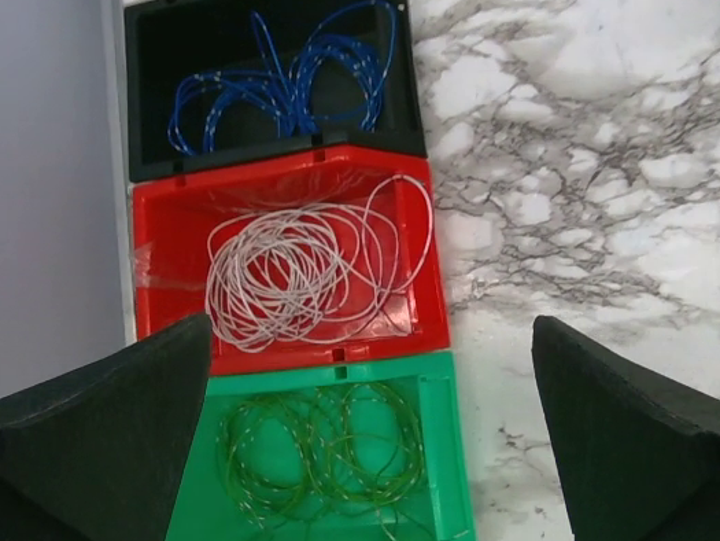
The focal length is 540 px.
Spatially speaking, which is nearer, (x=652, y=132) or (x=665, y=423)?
(x=665, y=423)

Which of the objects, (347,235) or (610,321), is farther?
(347,235)

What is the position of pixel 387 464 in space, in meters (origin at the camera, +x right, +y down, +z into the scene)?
(0.018, 0.128, 0.356)

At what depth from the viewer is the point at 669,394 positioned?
0.086 m

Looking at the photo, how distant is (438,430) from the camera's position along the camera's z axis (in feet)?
1.031

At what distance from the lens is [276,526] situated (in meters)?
0.355

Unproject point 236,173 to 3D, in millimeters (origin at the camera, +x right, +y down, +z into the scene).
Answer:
(-72, -57, 321)

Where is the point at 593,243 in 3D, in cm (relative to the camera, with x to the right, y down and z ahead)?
(15.1, -1.7, 33.8)

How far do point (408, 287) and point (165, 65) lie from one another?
22.1 cm

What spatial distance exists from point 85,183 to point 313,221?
20.8 centimetres

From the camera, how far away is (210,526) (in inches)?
13.01

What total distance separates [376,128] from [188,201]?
5.21 inches

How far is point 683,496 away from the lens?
0.070 m

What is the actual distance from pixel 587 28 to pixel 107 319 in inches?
16.68

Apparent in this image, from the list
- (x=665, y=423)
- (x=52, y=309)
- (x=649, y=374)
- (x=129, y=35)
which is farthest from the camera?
(x=52, y=309)

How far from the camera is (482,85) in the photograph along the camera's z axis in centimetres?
36.6

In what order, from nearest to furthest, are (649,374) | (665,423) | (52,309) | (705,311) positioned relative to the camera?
(665,423) → (649,374) → (705,311) → (52,309)

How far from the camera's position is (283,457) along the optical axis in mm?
371

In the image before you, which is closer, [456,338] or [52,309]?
[456,338]

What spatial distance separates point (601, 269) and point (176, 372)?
11.31 inches

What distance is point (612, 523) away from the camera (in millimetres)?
94

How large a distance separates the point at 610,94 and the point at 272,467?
339 millimetres

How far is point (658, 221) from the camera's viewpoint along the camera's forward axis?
1.077 feet
